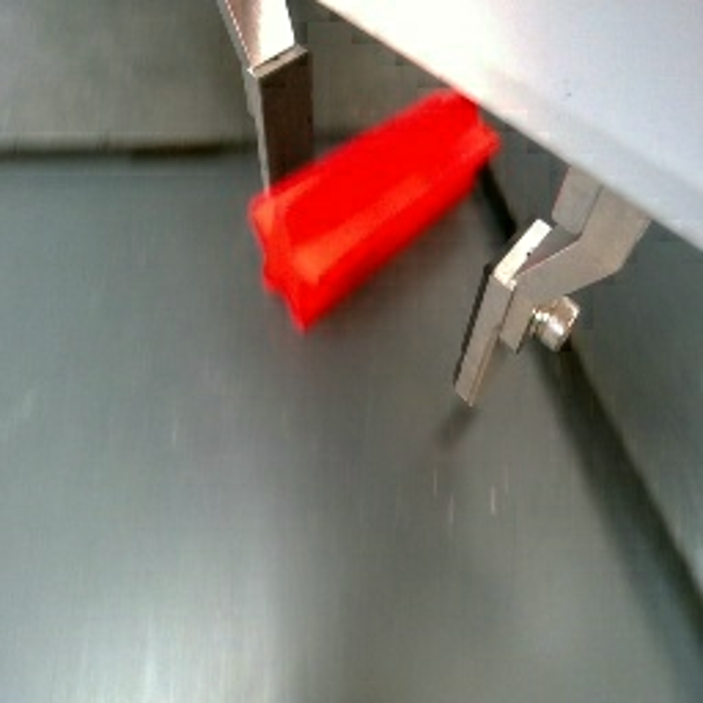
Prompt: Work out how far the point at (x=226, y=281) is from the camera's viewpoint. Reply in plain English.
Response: From the look of it, the point at (x=226, y=281) is 16 centimeters from the camera.

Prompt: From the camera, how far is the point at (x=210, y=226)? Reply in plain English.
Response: The depth of the point at (x=210, y=226) is 17 centimeters.

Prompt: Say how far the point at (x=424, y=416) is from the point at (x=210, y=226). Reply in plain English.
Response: The point at (x=424, y=416) and the point at (x=210, y=226) are 10 centimeters apart.

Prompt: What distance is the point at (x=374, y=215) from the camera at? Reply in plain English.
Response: The z-distance from the camera to the point at (x=374, y=215) is 15 centimeters.

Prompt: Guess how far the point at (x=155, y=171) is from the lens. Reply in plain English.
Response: The estimated depth of the point at (x=155, y=171) from the camera is 18 centimeters.

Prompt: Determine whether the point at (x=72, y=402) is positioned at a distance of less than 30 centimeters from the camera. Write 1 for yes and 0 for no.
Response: 1

